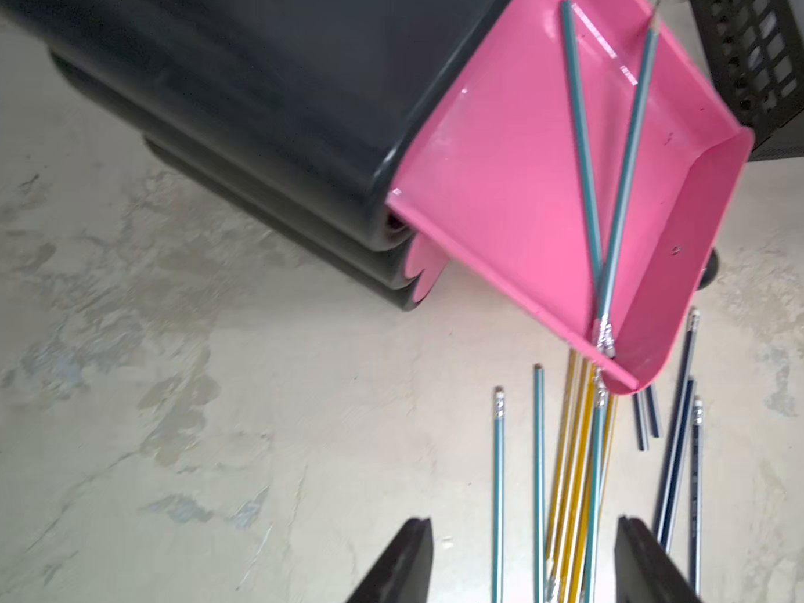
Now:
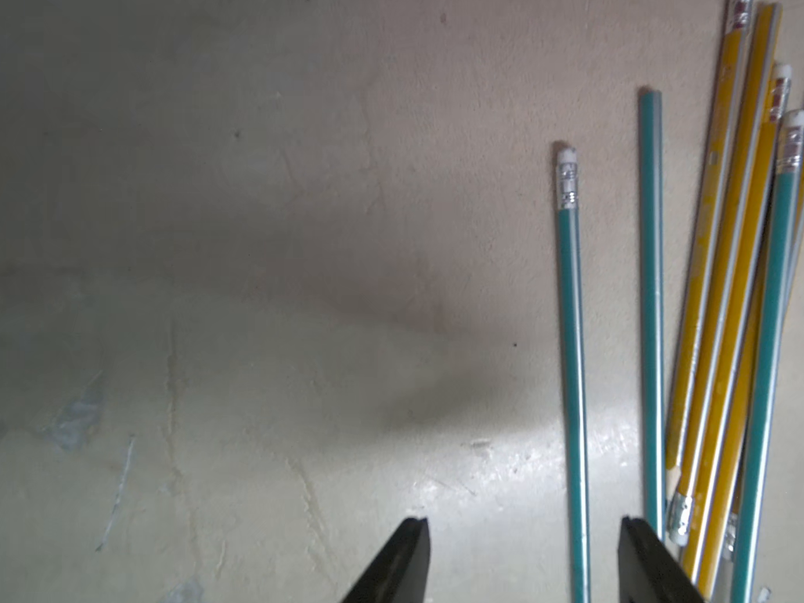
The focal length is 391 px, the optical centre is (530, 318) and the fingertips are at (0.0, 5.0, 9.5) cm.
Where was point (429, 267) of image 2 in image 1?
[432, 441]
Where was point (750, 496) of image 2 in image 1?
[590, 578]
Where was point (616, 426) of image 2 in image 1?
[520, 532]
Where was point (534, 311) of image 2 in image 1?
[480, 466]
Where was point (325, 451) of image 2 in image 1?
[366, 537]
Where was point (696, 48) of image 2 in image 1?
[560, 350]
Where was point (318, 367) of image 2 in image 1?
[370, 490]
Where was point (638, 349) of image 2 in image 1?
[532, 490]
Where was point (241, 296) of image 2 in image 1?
[341, 452]
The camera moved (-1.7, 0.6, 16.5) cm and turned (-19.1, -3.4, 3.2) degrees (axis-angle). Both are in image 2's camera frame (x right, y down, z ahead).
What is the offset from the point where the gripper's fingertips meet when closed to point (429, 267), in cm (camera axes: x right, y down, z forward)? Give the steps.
Same point in image 1: (432, 441)
Lens distortion: small, but non-square pixels can throw off triangulation
Depth by eye: about 13.3 cm
Right of the camera = (x - centre x) * depth / focal length = (429 - 530) * 13.3 / 391 = -3.4 cm
Down from the camera = (y - centre y) * depth / focal length = (267 - 318) * 13.3 / 391 = -1.7 cm
From the fingertips = (right, down, depth) - fingertips = (-3.4, -1.7, 13.3) - (0.0, 5.0, 9.5) = (-3.4, -6.7, 3.8) cm
Between the fingers? no
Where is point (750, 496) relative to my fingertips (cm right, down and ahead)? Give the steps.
Same point in image 1: (590, 578)
Lens distortion: small
Corrected for the turn = (590, 578) rotated by (19.1, 3.4, -3.2) degrees = (613, 417)
Shift in x = 613 - 750 = -137 px
Pixels from centre = 613 - 530 = 83 px
Depth = (focal length * move right - pixels from centre * move ahead) / shift = (391 * (-1.7) - 83 * 16.5) / (-137) = (-664.7 - 1369.5) / (-137) = -2034.2 / (-137) = 14.8 cm
Right of the camera: about 8.3 cm
Down from the camera: about 6.4 cm
From the fingertips = (right, down, depth) - fingertips = (8.3, 6.4, 14.8) - (0.0, 5.0, 9.5) = (8.3, 1.4, 5.3) cm
Between the fingers? no
